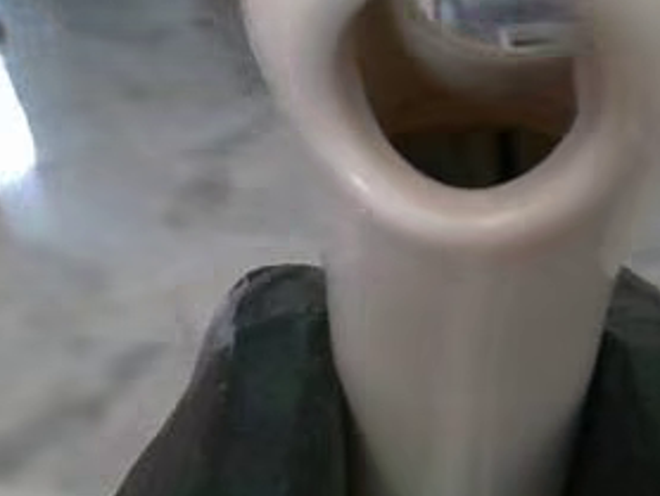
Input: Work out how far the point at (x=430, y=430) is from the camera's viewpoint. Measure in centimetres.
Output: It's 7.4 cm away.
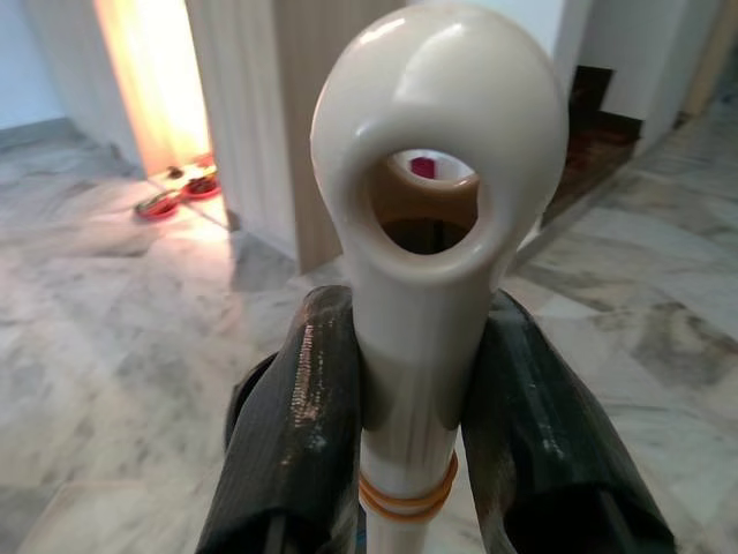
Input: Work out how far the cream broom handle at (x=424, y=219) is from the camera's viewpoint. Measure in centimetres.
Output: It's 7.2 cm away.
